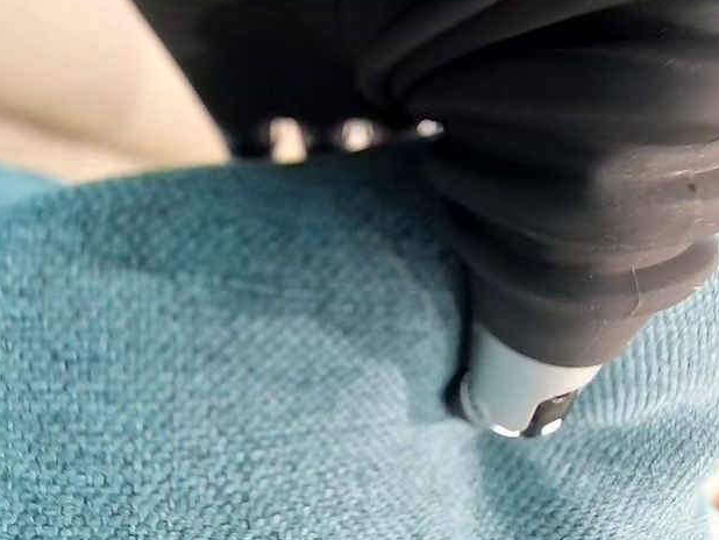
What's the depth of the point at [442, 426] in this frame? Give it in mm. Roughly is fine. Digits only.
85

Estimate the camera's range to the point at [311, 68]. Give it in mm. Roughly is fine. Digits only.
75

the depth at the point at [229, 352]? Give it in mm. Roughly is fine. Digits only.
73

distance camera the point at [539, 466]
Give it in mm. Roughly is fine. Digits only.
90

what is distance of the point at [364, 384] to the camera
Give it in mm. Roughly is fine. Digits only.
75

Checking: how far is the point at [221, 186] from the point at [539, 466]? Give it in mm. Roughly is fine. Digits only.
102

Estimate the distance from the camera to the point at [628, 455]. Give it in mm. Roughly is fine. Digits only.
89

what depth is the point at [221, 186] at
Give it in mm. Roughly is fine. Digits only.
77

